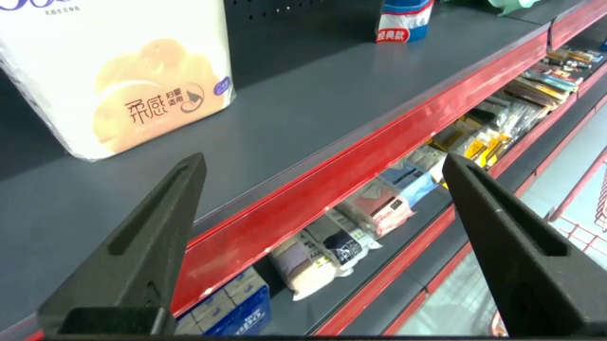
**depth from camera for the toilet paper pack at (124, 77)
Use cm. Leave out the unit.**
23.0

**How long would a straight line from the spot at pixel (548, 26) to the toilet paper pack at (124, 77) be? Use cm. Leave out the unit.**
60.2

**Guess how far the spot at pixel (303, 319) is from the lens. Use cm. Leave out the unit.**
58.1

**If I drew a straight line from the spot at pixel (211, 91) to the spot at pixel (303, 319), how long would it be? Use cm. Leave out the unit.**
46.7

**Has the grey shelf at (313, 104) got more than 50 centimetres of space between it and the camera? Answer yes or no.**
no

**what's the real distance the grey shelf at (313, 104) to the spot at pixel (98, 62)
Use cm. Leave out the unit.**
18.4

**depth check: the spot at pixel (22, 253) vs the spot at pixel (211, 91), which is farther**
spot at pixel (211, 91)

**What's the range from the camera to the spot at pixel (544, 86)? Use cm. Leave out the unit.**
107.5

